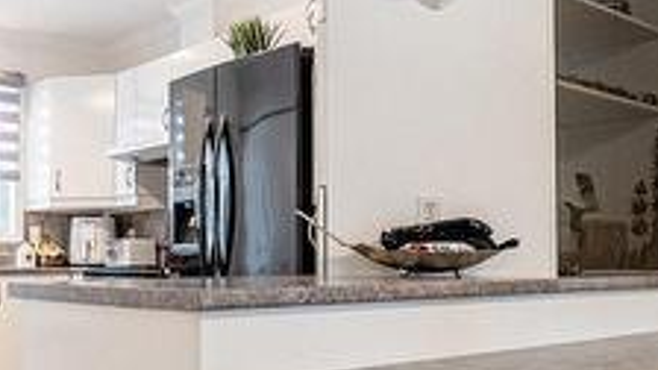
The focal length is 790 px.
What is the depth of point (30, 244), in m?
5.309
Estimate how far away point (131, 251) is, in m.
5.039
